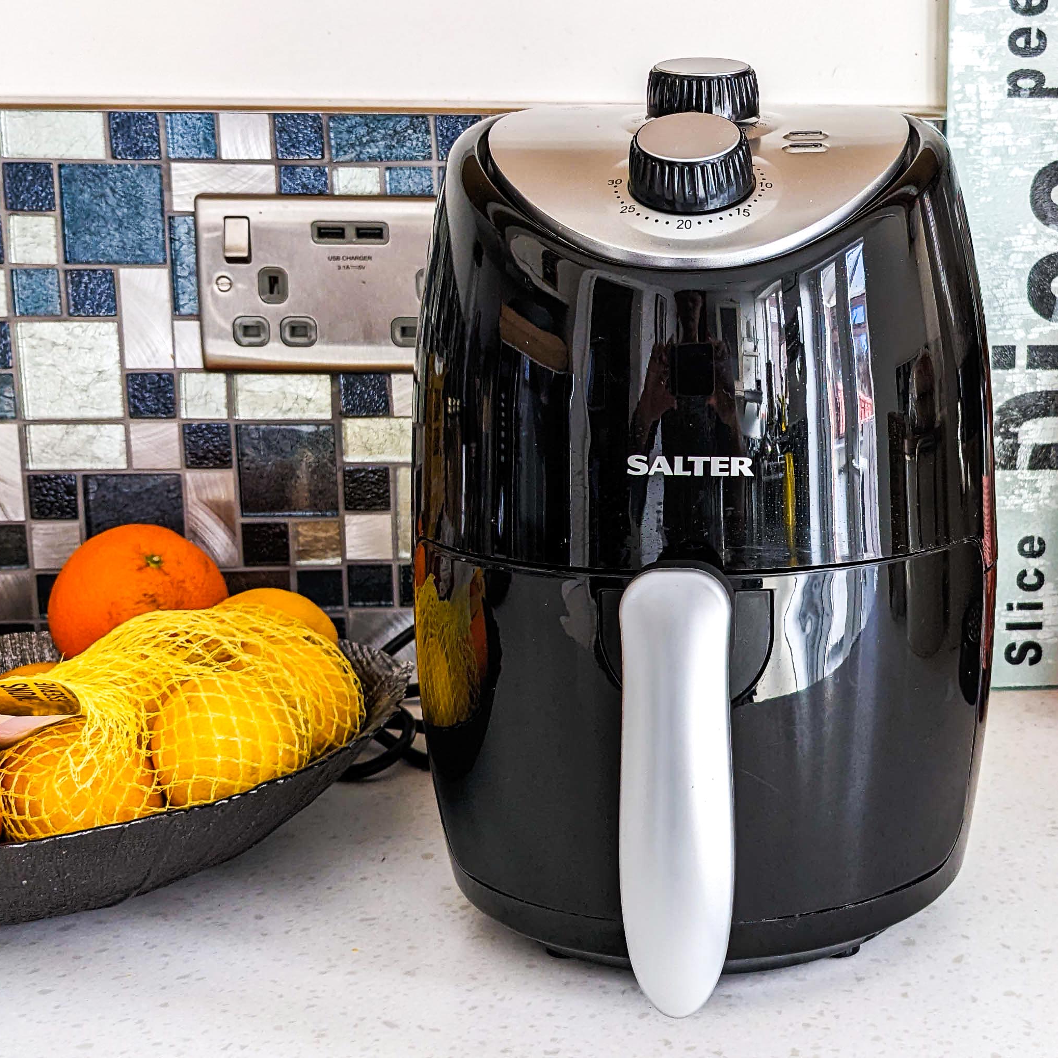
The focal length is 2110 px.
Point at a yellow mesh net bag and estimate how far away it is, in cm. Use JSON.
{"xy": [177, 720], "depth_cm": 77.6}
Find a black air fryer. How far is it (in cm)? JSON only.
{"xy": [702, 526], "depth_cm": 68.8}
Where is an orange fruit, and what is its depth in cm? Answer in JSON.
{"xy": [128, 582], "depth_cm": 90.8}
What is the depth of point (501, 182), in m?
0.71
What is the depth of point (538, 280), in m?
0.70
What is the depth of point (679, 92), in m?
0.73
